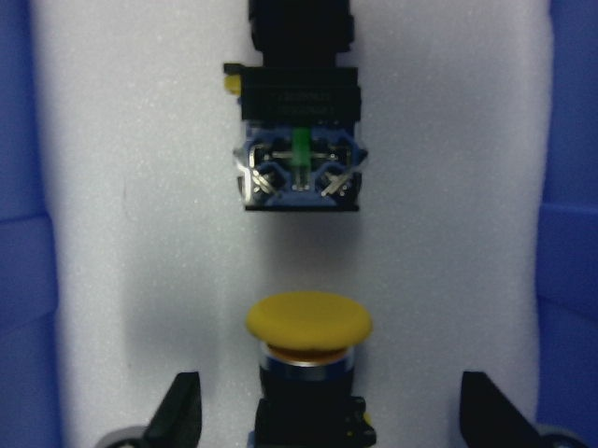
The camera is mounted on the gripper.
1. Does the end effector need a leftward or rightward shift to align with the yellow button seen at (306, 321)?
left
